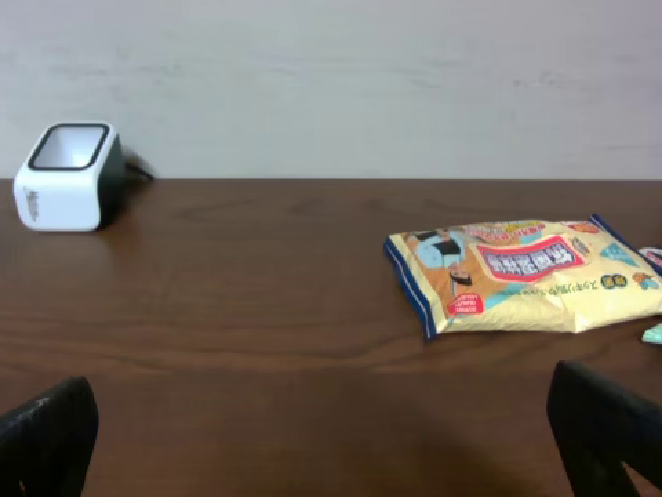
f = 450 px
If I poke the white barcode scanner on its left side, will it slide toward the centre of the photo?
A: yes B: no
A
If the white barcode scanner tows the yellow snack packet located at 533,275 behind it, which way is the pair heading in the image, right or left?
A: left B: right
A
